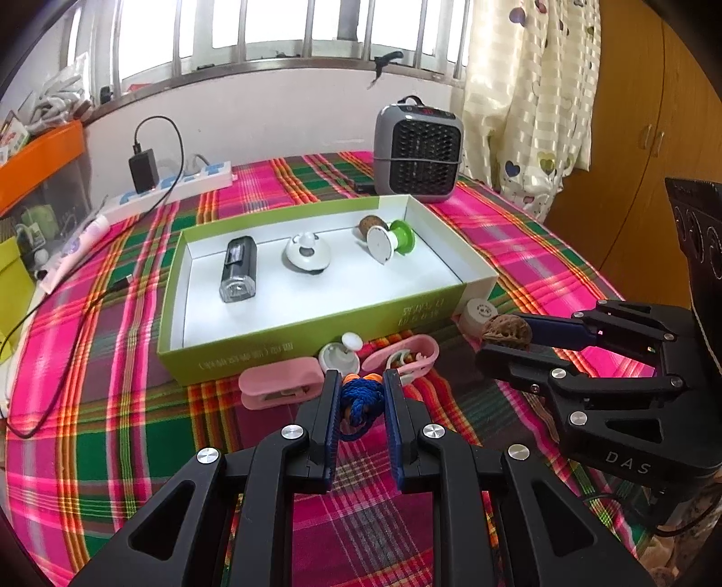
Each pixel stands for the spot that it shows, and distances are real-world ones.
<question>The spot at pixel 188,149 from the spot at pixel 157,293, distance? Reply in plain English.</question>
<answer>Straight-line distance, the spot at pixel 188,149 to the spot at pixel 157,293: 41.8 cm.</answer>
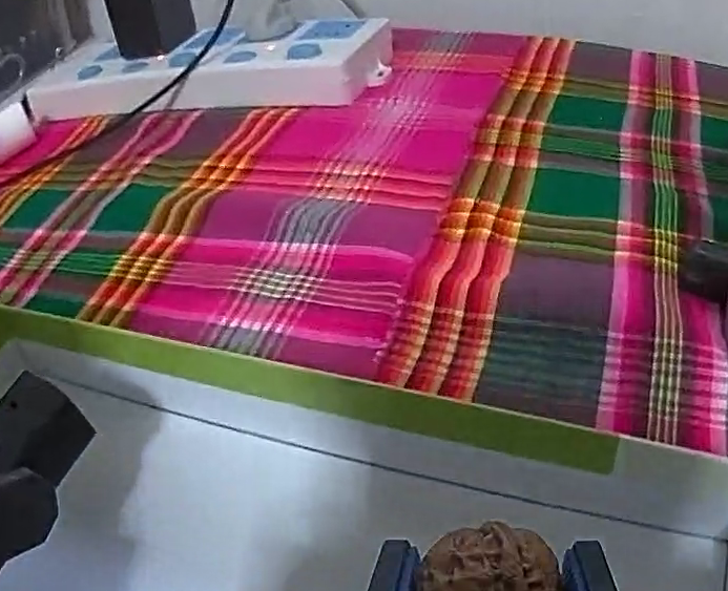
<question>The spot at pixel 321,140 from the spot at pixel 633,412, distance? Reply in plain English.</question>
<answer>Straight-line distance, the spot at pixel 321,140 to the spot at pixel 633,412: 19.9 cm.</answer>
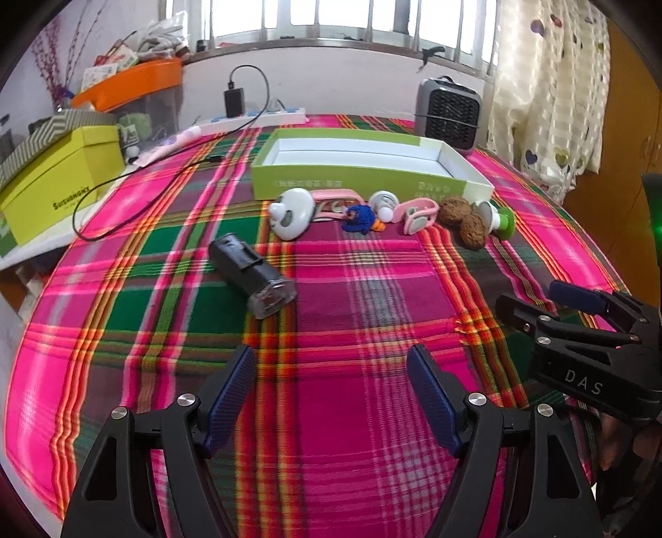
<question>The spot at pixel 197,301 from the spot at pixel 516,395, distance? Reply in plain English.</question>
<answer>Straight-line distance, the spot at pixel 197,301 to the spot at pixel 516,395: 20.2 cm.</answer>
